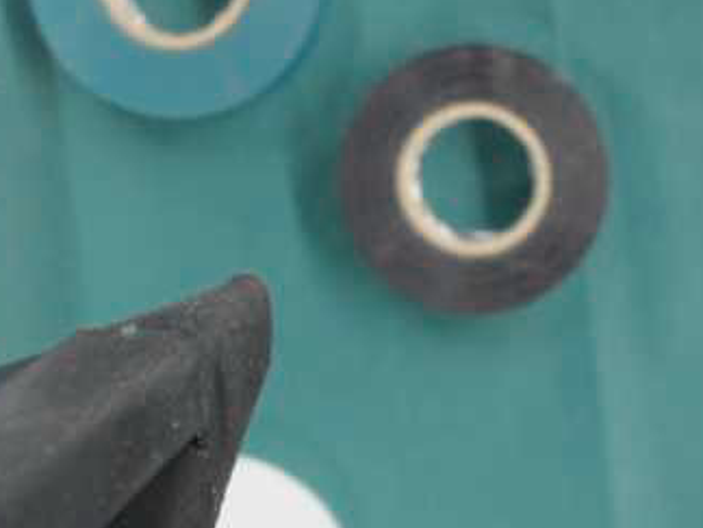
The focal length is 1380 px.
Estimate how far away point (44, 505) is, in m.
0.100
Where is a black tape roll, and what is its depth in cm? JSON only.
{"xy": [448, 268], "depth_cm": 34.7}
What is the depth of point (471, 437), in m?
0.366
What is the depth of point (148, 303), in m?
0.364
